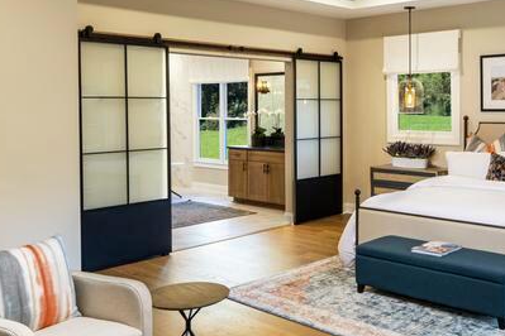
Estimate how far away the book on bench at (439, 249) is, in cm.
434.0
